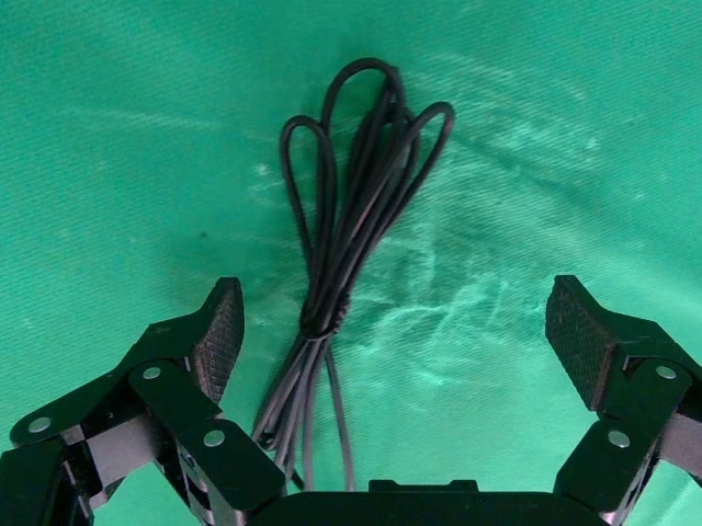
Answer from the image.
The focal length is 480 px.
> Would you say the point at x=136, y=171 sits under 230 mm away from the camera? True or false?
True
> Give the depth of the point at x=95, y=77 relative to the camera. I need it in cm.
14 cm
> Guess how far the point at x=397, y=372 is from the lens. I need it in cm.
18 cm
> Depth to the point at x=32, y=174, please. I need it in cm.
14 cm
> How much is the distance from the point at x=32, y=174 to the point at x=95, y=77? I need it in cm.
3 cm
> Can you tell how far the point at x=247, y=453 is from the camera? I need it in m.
0.08 m
